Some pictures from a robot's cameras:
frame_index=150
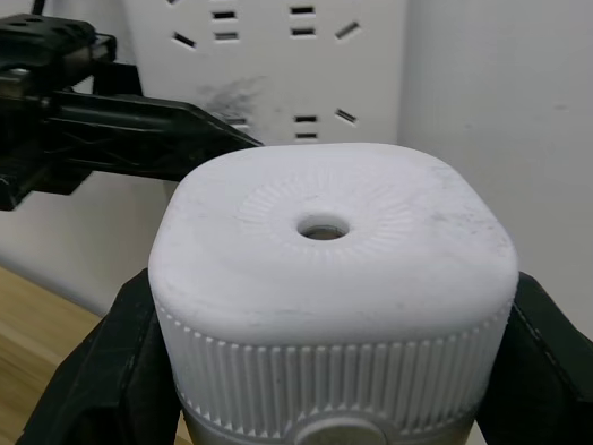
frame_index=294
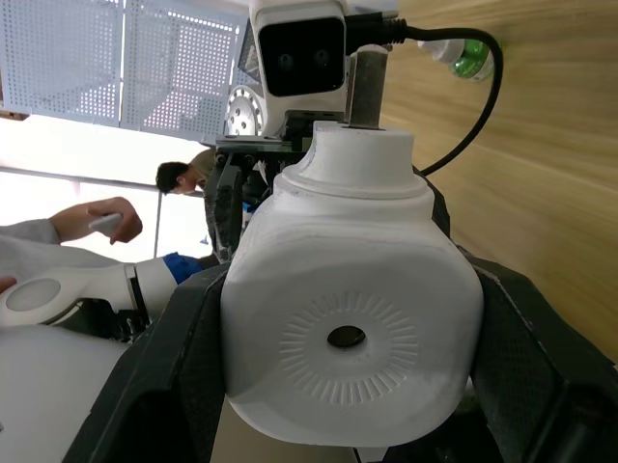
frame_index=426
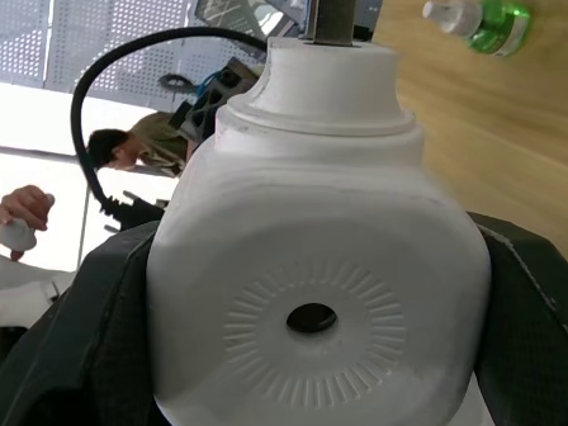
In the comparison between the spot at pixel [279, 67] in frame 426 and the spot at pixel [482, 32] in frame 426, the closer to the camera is the spot at pixel [279, 67] in frame 426.
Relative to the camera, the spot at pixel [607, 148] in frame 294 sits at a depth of 0.241 m.
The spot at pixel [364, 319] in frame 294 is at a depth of 0.081 m.
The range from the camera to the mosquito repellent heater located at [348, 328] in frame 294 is 0.085 m.
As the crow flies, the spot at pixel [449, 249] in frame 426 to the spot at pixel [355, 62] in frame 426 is 0.031 m.
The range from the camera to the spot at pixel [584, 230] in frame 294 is 0.250 m.
